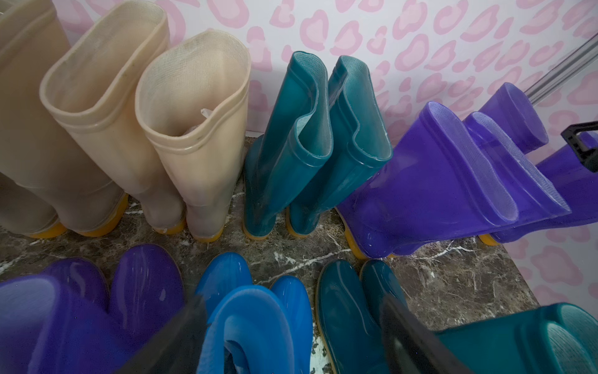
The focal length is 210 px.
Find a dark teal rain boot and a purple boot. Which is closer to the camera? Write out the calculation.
Dark teal rain boot: pixel (287, 155), depth ≈ 19.8 cm
Purple boot: pixel (437, 195), depth ≈ 26.9 cm
Compare the depths: 19.8 < 26.9
Closer to the camera: dark teal rain boot
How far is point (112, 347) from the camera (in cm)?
11.8
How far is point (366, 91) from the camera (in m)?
0.24
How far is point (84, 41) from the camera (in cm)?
16.5
